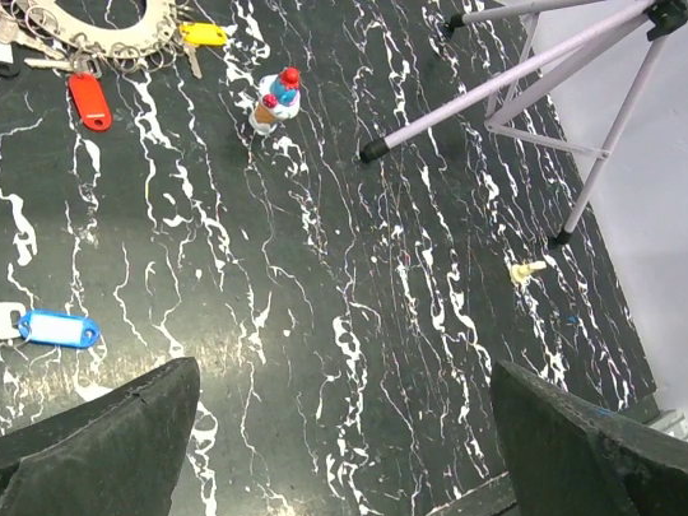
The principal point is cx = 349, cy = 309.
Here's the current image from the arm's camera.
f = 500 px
**Question:** With x right, y down, z forward as the camera axes, give the position of the white label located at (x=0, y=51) relative to the gripper's fingertips in millimeters.
**Answer:** (-259, -211, 219)

**Question:** The blue-capped key's position minus the fingertip position, in camera axes x right, y down, z forward, units of millimeters: what is it?
**Answer:** (-205, -8, 183)

